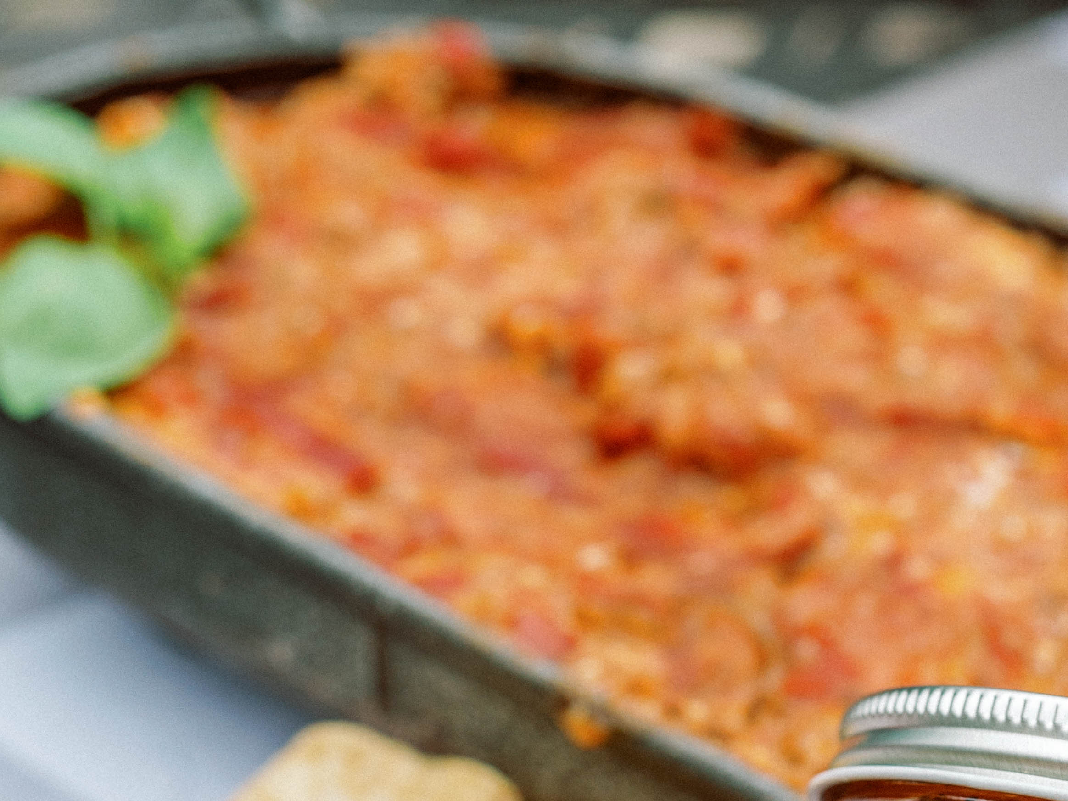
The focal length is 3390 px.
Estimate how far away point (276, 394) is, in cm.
54.3
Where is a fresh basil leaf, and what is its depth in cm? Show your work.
Location: (174, 190)
Endpoints: (151, 259), (205, 90)
Span in pixels = sqrt((205 - 151)**2 + (259 - 90)**2) = 177 px
True span ~ 2.9 cm
Depth = focal length * true span / span in pixels = 3390 * 2.9 / 177 = 55.5 cm
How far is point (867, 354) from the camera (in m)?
0.550
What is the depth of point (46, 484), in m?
0.517
